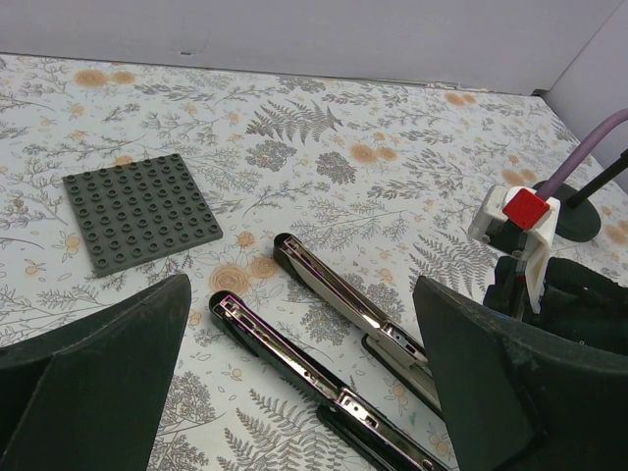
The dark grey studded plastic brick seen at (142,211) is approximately 12.5 centimeters in width.
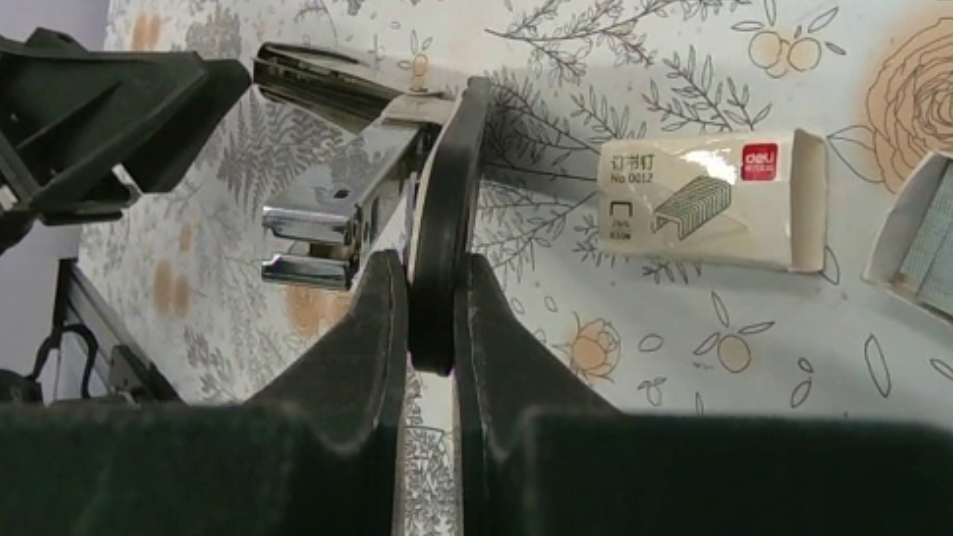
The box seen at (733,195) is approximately 3.0 centimeters in width.
